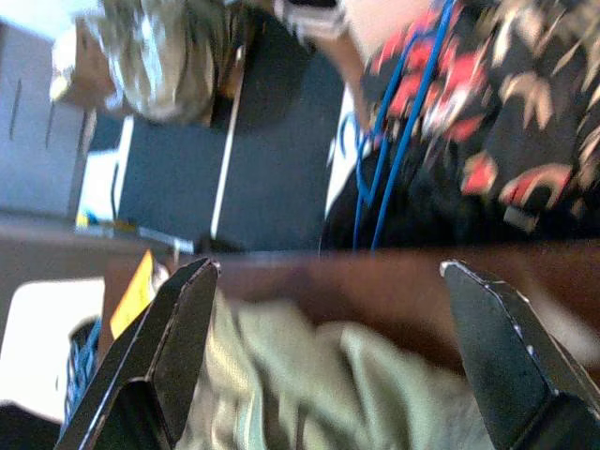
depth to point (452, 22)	294 millimetres.
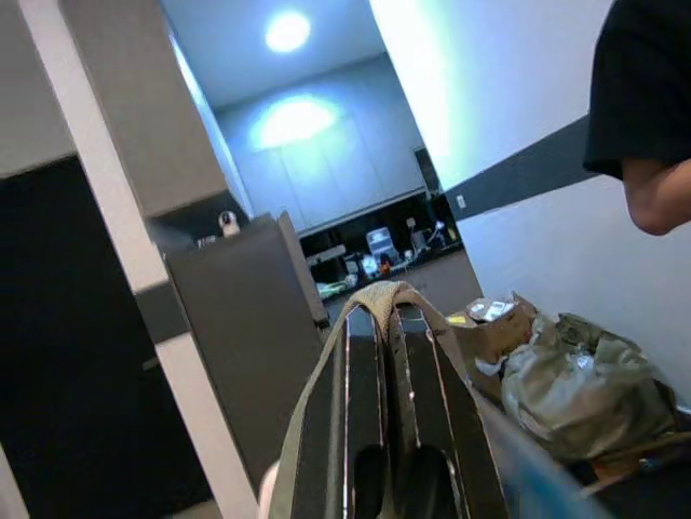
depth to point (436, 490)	65 millimetres.
